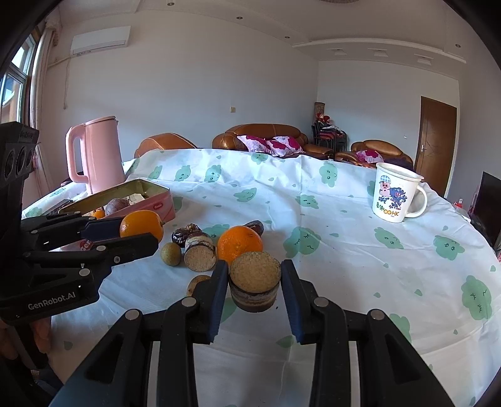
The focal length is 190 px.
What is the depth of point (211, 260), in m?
0.194
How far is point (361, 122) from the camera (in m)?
3.417
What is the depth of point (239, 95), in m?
2.724
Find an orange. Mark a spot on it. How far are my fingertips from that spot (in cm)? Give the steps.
Where the fingertips would meet: pixel (254, 268), depth ≈ 12.9 cm
Orange: pixel (237, 240), depth ≈ 18.9 cm
Forward = object depth − fingertip depth = 18.9 − 12.9 = 6.0 cm
Right of the fingertips ≈ -1.6 cm
Down from the fingertips ≈ -1.2 cm
Distance = √(forward² + right² + down²) = √(6.0² + (-1.6)² + (-1.2)²) = 6.3 cm
